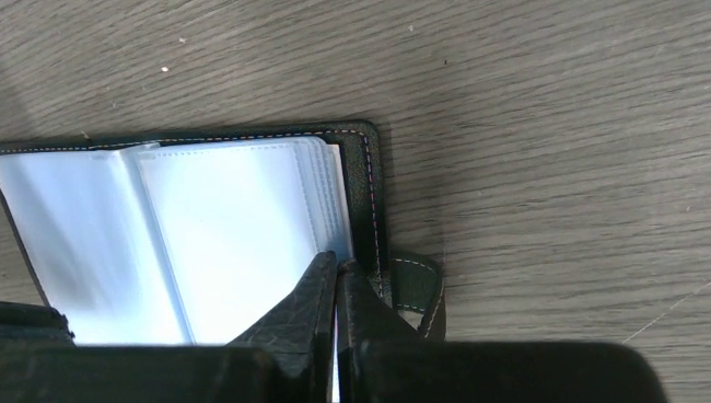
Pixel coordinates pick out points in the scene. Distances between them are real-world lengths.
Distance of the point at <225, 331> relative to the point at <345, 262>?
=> Close to 6.6 centimetres.
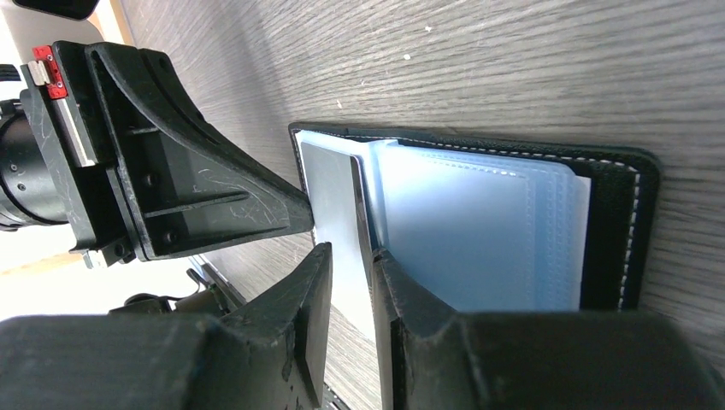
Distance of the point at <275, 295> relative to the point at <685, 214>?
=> Close to 8.8 centimetres.
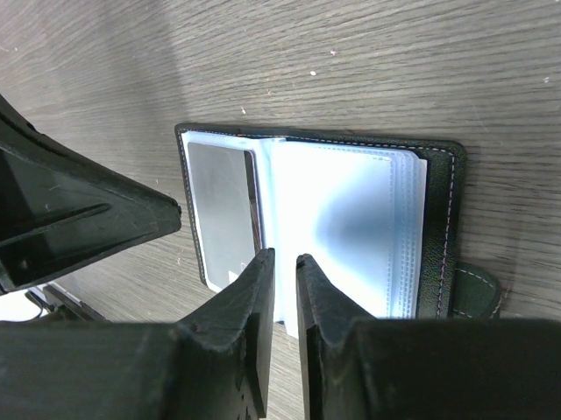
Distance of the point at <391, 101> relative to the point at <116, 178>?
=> Close to 13.2 centimetres.
